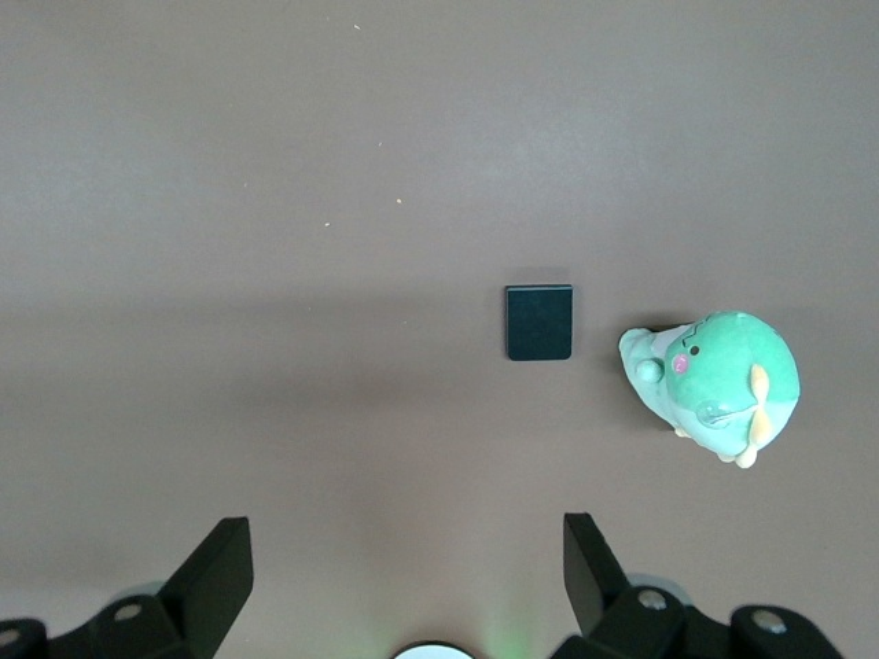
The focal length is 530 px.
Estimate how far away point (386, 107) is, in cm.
55.4
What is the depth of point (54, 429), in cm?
64.8
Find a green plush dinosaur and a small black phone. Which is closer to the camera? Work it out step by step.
Green plush dinosaur: at (714, 378), depth ≈ 42.9 cm
Small black phone: at (539, 323), depth ≈ 58.6 cm
Compare the depths: 42.9 < 58.6
Closer: green plush dinosaur
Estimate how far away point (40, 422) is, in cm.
64.7
